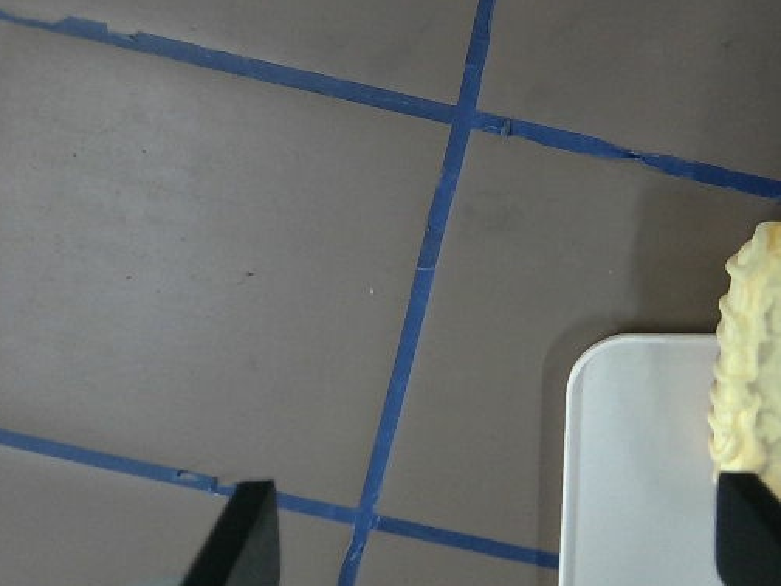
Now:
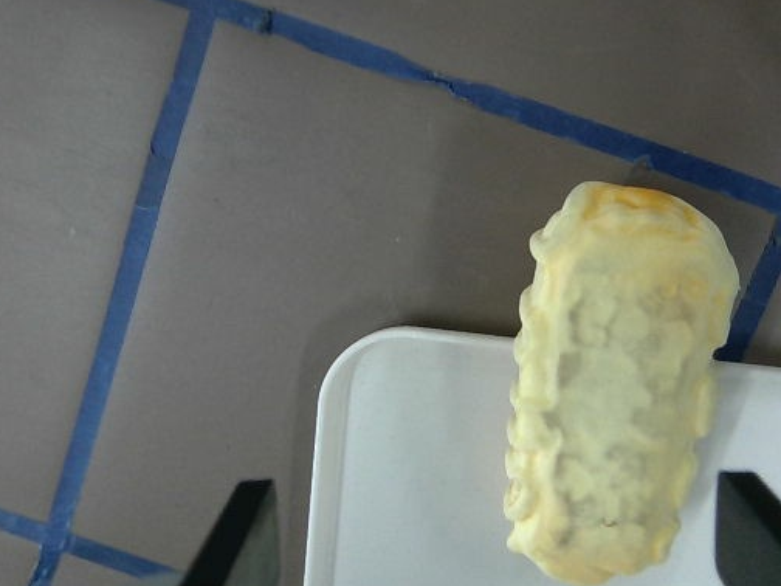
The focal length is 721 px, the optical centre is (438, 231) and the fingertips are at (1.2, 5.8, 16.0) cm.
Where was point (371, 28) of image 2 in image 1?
[583, 124]
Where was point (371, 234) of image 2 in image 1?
[591, 270]
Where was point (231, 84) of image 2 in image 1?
[483, 174]
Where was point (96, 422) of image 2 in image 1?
[393, 429]
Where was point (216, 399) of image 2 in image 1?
[482, 402]
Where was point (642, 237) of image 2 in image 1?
out of view
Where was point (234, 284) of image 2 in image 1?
[492, 317]
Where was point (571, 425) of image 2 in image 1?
[767, 390]
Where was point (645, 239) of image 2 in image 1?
out of view
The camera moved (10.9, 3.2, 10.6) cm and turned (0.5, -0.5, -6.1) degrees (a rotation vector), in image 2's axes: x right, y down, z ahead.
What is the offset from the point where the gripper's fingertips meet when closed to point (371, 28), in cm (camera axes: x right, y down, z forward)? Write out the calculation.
In image 1: (583, 124)
Lens distortion: small
Corrected for the turn = (583, 124) rotated by (-0.5, 0.5, 6.1) degrees = (600, 147)
Disparity in x = 600 − 371 = 229 px
Pixels from centre = 600 − 438 = 162 px
Depth = (focal length × move right − pixels from centre × move ahead) / disparity = (721 × 10.9 − 162 × 10.6) / 229 = (7858.9 − 1717.2) / 229 = 6141.7 / 229 = 26.8 cm
Right of the camera = (x − centre x) × depth / focal length = (371 − 438) × 26.8 / 721 = -2.5 cm
Down from the camera = (y − centre y) × depth / focal length = (28 − 231) × 26.8 / 721 = -7.5 cm
Offset = (right, down, depth) − fingertips = (-2.5, -7.5, 26.8) − (1.2, 5.8, 16.0) = (-3.7, -13.3, 10.8) cm
Between the fingers? no
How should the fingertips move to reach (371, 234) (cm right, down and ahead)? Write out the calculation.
In image 1: (591, 270)
Lens distortion: small
Corrected for the turn = (591, 270) rotated by (-0.5, 0.5, 6.1) degrees = (592, 293)
Disparity in x = 592 − 371 = 221 px
Pixels from centre = 592 − 438 = 154 px
Depth = (focal length × move right − pixels from centre × move ahead) / disparity = (721 × 10.9 − 154 × 10.6) / 221 = (7858.9 − 1632.4) / 221 = 6226.5 / 221 = 28.2 cm
Right of the camera = (x − centre x) × depth / focal length = (371 − 438) × 28.2 / 721 = -2.6 cm
Down from the camera = (y − centre y) × depth / focal length = (234 − 231) × 28.2 / 721 = 0.1 cm
Offset = (right, down, depth) − fingertips = (-2.6, 0.1, 28.2) − (1.2, 5.8, 16.0) = (-3.8, -5.7, 12.2) cm
Between the fingers? no
